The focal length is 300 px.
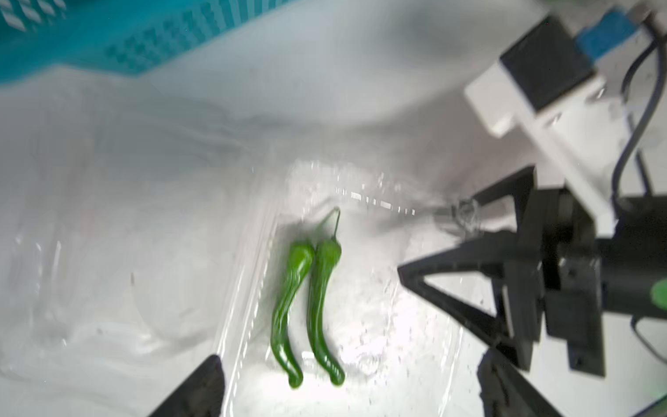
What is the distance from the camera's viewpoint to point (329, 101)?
8.89 inches

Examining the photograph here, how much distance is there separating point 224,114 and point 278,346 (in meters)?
0.16

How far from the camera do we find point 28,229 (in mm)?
205

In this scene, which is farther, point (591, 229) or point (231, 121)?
point (231, 121)

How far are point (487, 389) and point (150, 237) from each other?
218 millimetres

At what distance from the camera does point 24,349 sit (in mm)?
207

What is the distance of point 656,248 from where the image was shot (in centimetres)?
12.1

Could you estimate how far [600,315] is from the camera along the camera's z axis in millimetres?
119

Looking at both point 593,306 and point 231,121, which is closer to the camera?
point 593,306

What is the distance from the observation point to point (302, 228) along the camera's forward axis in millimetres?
227

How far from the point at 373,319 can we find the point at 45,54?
0.23 m

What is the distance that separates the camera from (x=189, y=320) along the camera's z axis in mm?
219

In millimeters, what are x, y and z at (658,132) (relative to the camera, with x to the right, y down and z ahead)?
(311, -68, 266)

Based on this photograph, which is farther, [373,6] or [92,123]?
[373,6]

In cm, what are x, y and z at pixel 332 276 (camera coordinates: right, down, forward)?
(0.0, 4.9, 23.1)

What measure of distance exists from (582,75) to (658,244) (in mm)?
77

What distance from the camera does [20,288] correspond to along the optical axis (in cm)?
20.5

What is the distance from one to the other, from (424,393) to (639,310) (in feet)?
0.55

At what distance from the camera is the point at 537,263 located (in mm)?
125

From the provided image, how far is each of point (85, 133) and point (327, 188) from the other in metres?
0.17

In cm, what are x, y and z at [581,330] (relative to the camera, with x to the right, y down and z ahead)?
(10.6, 4.9, 12.3)
